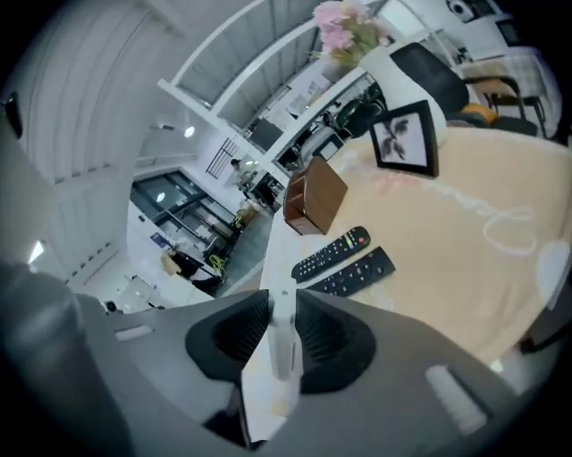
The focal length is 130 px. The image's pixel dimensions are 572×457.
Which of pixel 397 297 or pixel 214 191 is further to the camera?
pixel 214 191

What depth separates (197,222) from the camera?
4368 mm

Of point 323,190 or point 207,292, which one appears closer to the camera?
point 323,190

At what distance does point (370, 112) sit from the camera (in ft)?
2.422

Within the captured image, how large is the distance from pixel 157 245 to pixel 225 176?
4.223m

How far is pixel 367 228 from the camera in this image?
20.5 cm

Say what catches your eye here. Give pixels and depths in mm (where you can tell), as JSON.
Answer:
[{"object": "holder", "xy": [315, 201], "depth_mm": 282}, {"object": "slim white remote", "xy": [282, 349]}]

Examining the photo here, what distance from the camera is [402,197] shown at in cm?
17.6

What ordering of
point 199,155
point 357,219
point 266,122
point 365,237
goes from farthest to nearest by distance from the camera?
point 199,155
point 266,122
point 357,219
point 365,237

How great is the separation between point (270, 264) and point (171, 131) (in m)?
5.858

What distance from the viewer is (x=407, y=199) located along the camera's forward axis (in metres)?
0.166

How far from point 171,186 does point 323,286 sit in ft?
20.903

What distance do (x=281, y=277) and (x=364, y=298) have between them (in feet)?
0.695

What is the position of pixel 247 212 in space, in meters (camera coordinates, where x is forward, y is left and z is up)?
(5.473, 1.489, 0.460)

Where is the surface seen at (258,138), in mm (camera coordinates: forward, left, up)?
(729, 147, 512)

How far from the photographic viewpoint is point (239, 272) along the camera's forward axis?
93.26 inches

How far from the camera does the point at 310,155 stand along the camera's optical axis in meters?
0.866

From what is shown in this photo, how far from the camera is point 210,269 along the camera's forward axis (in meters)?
3.094
